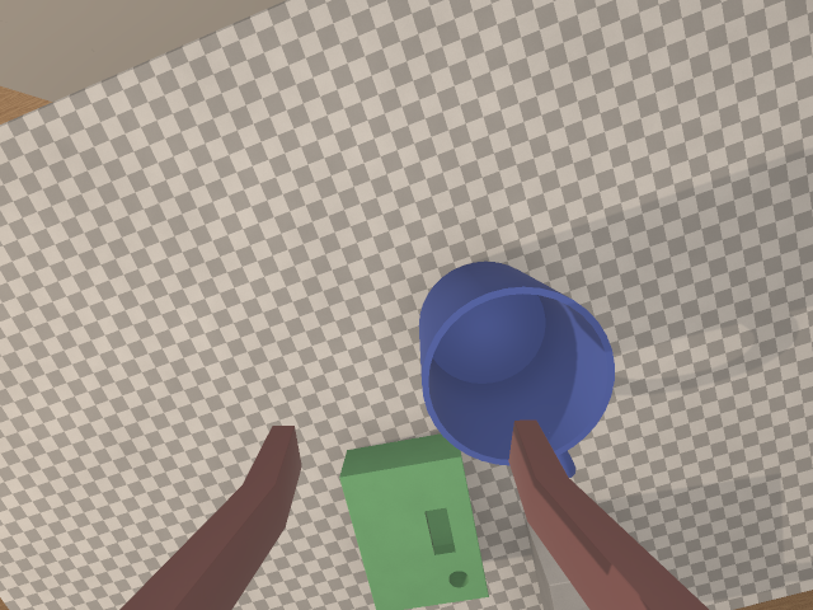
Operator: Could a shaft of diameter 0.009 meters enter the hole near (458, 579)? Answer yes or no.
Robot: yes
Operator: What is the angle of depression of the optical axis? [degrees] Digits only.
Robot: 77
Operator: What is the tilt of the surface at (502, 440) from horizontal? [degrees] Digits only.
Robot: 90
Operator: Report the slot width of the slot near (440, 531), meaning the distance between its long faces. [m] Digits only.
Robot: 0.014
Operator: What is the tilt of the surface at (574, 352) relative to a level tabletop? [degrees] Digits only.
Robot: 90
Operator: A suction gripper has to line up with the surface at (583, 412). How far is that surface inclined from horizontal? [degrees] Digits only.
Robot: 90
